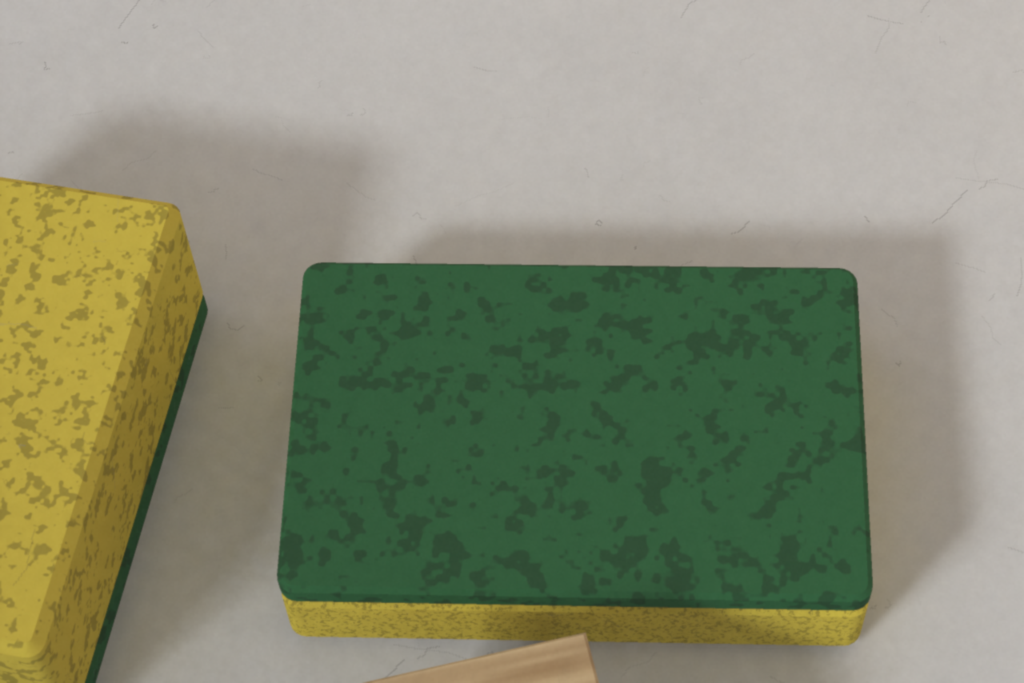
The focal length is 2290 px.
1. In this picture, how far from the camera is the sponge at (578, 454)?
43.1 cm.
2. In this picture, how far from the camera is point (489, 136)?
49.6 cm.
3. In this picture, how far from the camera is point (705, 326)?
44.3 cm.
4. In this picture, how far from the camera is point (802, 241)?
48.1 cm.
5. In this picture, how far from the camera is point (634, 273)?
45.0 cm.
